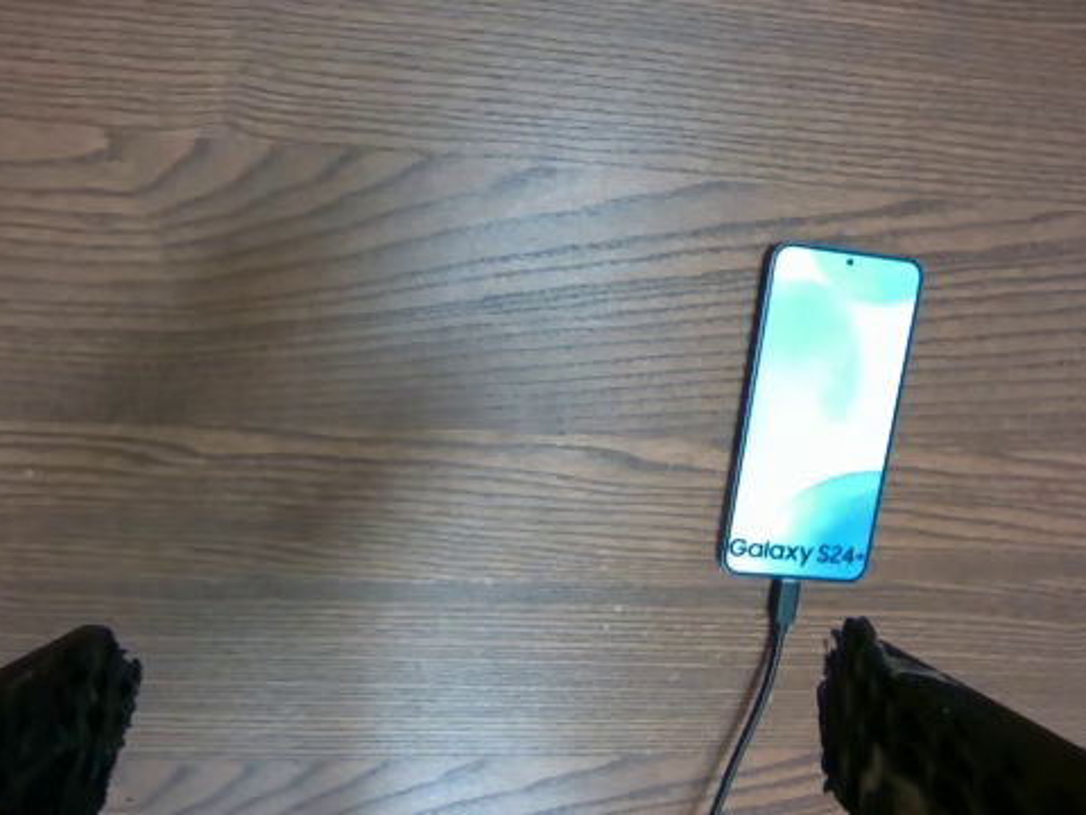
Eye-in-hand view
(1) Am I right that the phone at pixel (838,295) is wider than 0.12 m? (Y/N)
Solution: N.
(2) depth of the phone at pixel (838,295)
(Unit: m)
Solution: About 0.336 m.
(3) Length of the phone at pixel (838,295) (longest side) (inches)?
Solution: About 6.1 in.
